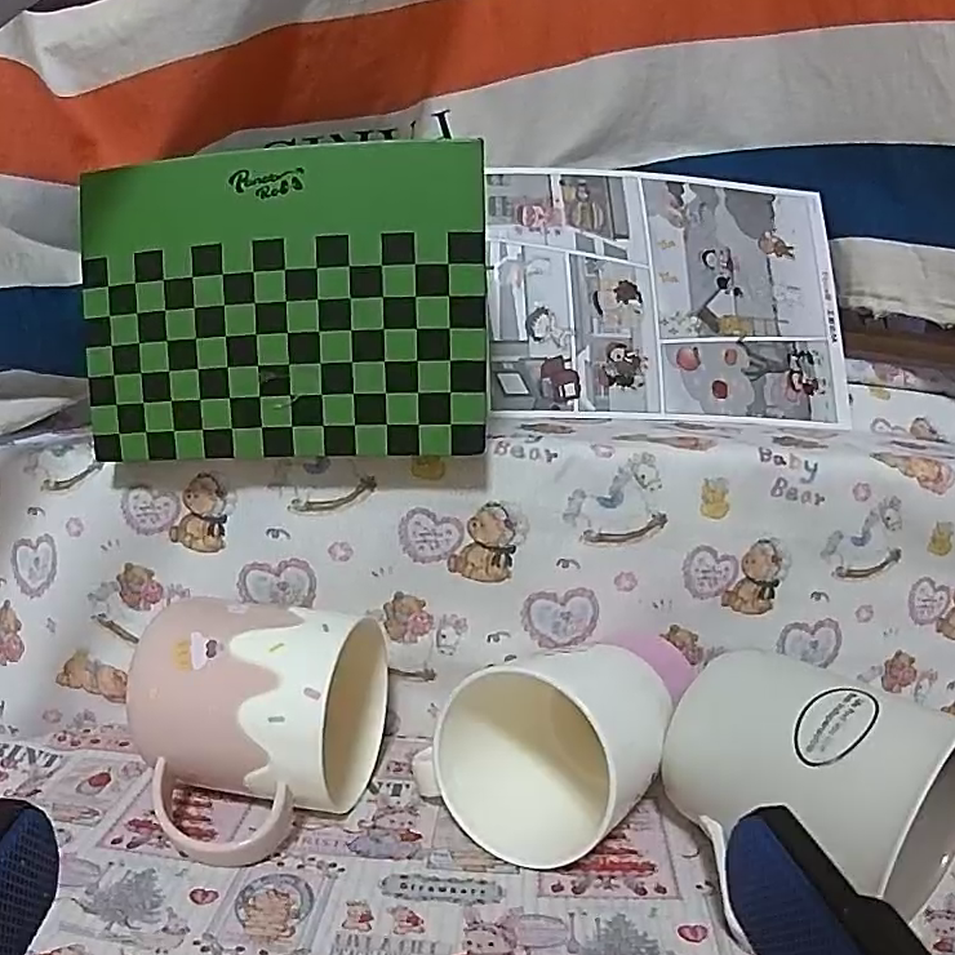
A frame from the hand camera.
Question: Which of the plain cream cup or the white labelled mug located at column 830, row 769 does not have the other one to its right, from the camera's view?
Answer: The white labelled mug.

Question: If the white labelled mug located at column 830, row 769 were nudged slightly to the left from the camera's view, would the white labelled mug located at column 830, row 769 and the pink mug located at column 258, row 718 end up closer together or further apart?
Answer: Closer together.

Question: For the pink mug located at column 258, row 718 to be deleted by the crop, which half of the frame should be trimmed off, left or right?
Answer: Left.

